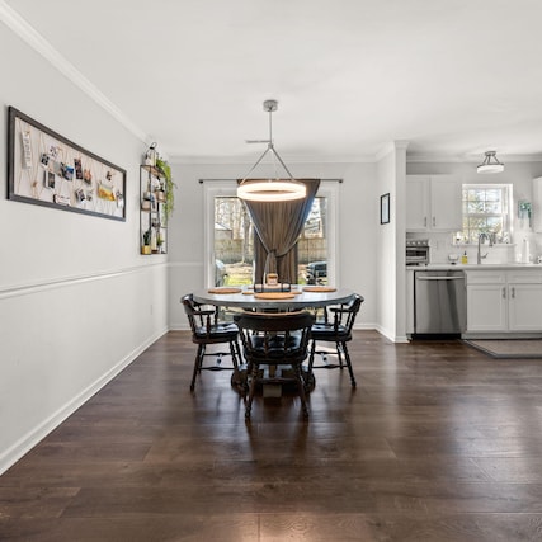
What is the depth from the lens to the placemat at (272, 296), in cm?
323.9
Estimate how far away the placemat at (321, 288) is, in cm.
380.5
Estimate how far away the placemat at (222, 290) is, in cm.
364.8
